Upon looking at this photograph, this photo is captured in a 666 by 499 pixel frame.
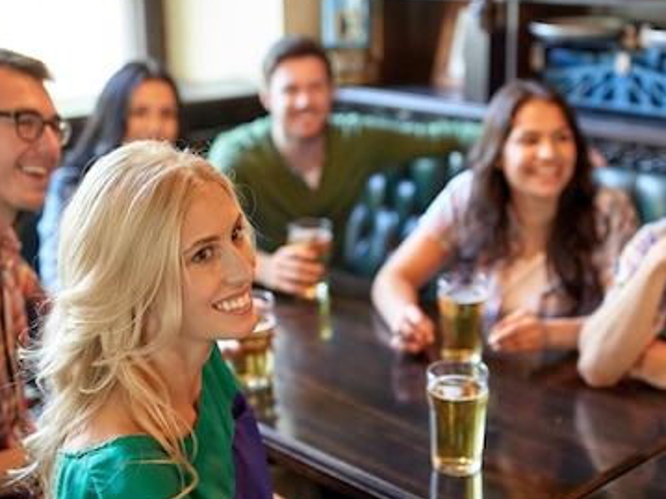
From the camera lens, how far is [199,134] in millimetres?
3530

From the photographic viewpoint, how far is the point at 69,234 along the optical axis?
1317 mm

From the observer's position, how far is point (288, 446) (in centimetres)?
177

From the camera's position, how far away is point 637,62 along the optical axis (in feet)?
9.59

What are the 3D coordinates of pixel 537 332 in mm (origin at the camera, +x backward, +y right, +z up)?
(-2077, 405, -166)

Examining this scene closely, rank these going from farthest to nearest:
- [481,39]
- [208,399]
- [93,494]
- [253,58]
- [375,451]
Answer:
1. [253,58]
2. [481,39]
3. [375,451]
4. [208,399]
5. [93,494]

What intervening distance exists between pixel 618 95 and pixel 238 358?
1535mm

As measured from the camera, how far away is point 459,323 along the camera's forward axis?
2.06m

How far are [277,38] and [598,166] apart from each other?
4.84 ft

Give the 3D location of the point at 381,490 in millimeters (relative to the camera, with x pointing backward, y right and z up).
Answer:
(-1596, 73, -367)

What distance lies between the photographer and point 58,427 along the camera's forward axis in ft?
4.33

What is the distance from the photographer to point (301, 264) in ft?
8.12

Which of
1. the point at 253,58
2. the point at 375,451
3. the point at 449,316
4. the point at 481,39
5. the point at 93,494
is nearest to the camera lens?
the point at 93,494

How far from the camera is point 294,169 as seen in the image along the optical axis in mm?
3110

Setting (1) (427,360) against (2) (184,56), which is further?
(2) (184,56)

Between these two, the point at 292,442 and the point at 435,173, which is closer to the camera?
the point at 292,442

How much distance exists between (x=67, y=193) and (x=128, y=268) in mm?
1571

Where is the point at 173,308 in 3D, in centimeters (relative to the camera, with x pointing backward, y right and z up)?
(-128, -19, -7)

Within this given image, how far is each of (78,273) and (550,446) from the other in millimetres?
823

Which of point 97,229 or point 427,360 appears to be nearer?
point 97,229

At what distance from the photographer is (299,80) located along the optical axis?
302cm

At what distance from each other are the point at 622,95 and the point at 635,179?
1.44 feet

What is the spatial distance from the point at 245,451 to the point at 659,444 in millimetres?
687
